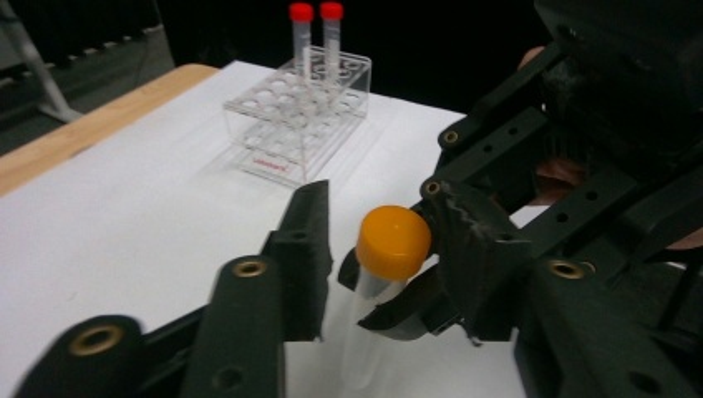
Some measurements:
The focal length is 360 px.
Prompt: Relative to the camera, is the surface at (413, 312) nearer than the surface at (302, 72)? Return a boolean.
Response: true

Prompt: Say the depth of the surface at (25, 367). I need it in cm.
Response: 22.0

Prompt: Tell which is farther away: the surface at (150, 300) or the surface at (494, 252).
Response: surface at (150, 300)

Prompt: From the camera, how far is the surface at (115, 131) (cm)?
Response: 44.0

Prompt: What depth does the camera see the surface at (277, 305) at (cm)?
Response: 6.3

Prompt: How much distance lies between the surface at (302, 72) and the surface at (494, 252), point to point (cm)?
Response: 35.2

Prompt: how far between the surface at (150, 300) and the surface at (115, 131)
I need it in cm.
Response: 28.3

